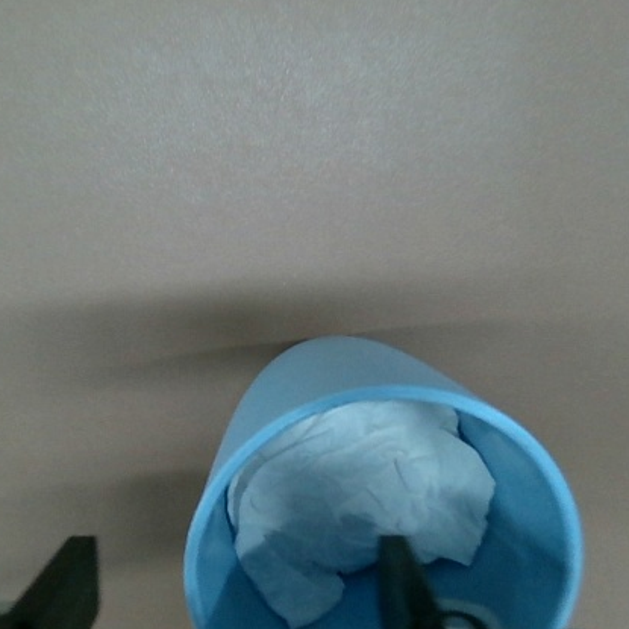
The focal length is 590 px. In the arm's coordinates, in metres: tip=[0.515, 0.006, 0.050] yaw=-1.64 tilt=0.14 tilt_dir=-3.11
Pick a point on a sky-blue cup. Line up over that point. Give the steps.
Sky-blue cup: pixel (523, 572)
Going straight down, the gripper lands at: (237, 557)
Offset right in the image ≈ 0.068 m
Offset up in the image ≈ 0.012 m, ignoring height (the point only appears below the landing spot because of the viewpoint)
Image right, in the arm's axes = (cos(yaw), sin(yaw)) = (cos(-1.64), sin(-1.64)) = (-0.069, -0.998)
Image up, in the arm's axes = (-sin(yaw), cos(yaw)) = (0.998, -0.069)
Move = offset right × image right + offset up × image up = 0.068 × (-0.069, -0.998) + 0.012 × (0.998, -0.069) = (0.007, -0.069) m
Target = tip + move = (0.515, 0.006) + (0.007, -0.069) = (0.522, -0.063) m
Distance to move = √(0.007² + (-0.069)²) = 0.069 m
Lined up already (within 0.02 m)? 0.069 ≥ 0.02, so no
